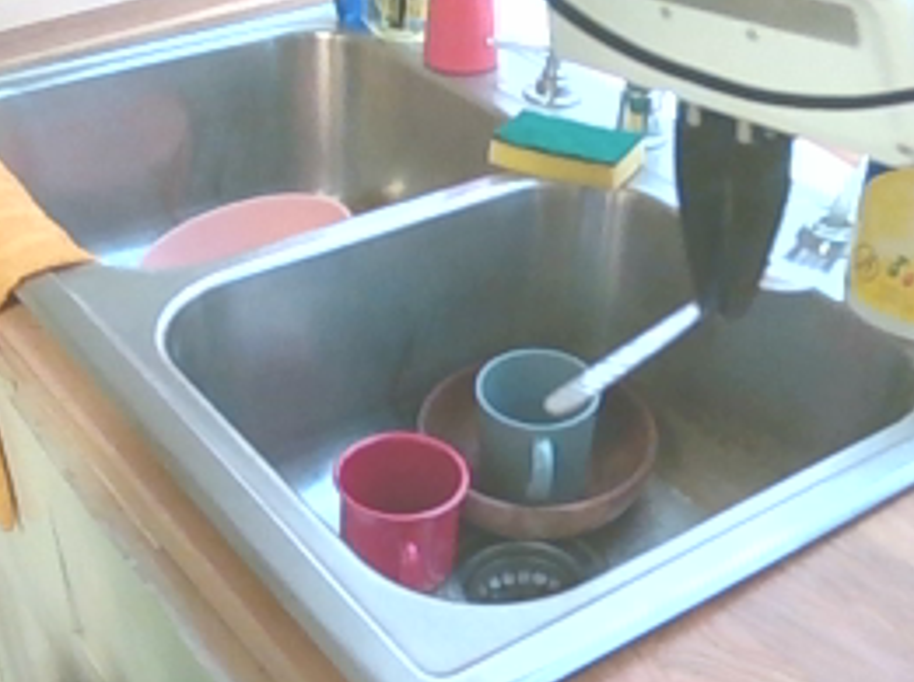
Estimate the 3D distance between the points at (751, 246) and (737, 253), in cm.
0.8
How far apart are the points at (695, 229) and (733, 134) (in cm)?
5.4
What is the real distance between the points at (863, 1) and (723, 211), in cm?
12.8
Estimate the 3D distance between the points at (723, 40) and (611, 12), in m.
0.065
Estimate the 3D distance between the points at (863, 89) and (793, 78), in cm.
3.2
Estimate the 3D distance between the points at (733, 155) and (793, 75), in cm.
5.7
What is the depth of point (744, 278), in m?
0.595
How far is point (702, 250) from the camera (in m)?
0.598
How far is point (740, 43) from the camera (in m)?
0.522
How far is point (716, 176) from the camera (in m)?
0.579
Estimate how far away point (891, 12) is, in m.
0.454
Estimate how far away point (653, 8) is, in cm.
55.4
